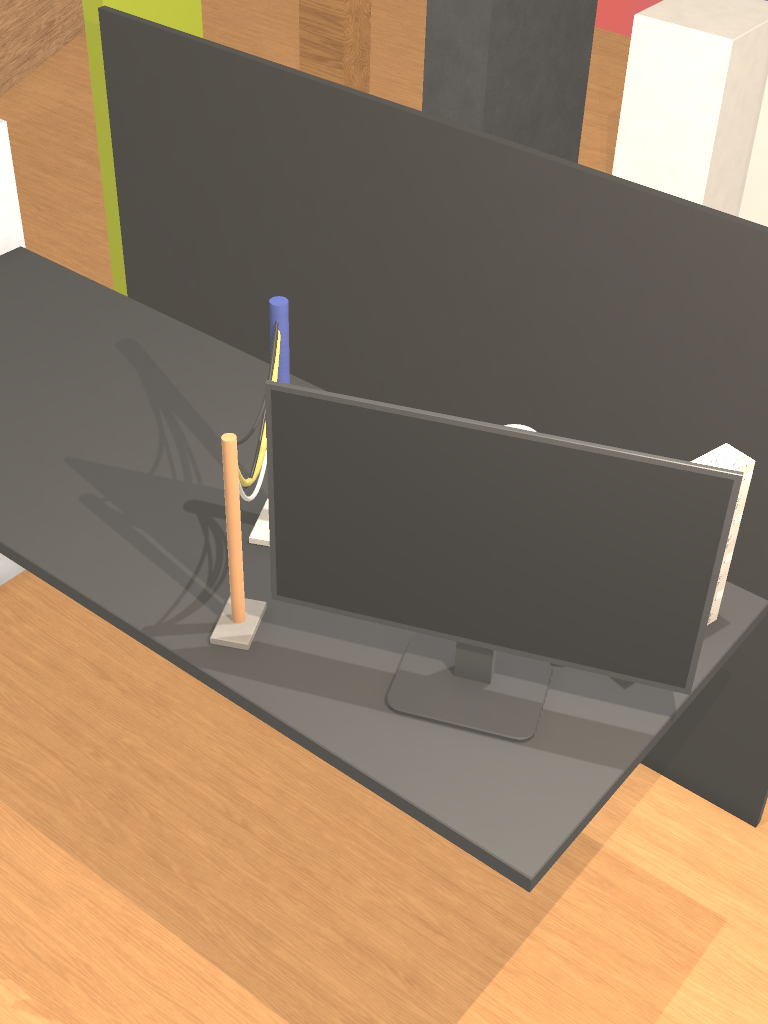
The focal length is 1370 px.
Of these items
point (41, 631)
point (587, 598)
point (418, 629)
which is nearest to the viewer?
point (587, 598)

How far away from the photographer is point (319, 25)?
133.35 inches

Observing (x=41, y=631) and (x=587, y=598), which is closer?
(x=587, y=598)

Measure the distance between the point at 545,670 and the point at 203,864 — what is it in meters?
1.085

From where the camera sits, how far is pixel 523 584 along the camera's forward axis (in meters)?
1.847

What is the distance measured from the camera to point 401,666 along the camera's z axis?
201.8 centimetres

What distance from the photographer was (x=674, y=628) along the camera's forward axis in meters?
1.815

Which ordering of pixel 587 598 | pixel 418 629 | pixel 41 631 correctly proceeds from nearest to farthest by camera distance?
pixel 587 598, pixel 418 629, pixel 41 631

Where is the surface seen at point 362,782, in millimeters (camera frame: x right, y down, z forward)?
(-30, 374, 1885)

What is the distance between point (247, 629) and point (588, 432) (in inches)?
35.52

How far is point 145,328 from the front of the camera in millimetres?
2760

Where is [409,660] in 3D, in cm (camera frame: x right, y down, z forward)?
(3.8, 22.1, 202.8)

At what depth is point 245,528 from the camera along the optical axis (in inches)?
89.51

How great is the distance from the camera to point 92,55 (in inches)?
142.06

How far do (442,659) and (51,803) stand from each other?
1232mm

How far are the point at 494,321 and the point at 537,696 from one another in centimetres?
93.5

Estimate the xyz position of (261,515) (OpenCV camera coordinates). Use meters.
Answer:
(-0.204, 0.006, 2.278)

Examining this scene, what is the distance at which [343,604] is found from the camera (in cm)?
197.1

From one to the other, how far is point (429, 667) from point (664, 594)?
39.8 cm

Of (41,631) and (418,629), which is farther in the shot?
(41,631)

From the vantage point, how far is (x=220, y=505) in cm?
232.0

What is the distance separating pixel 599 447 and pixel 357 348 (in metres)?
1.336
